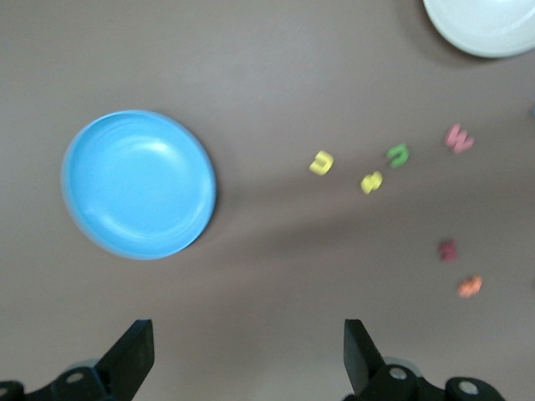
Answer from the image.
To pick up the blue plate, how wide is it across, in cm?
19.7 centimeters

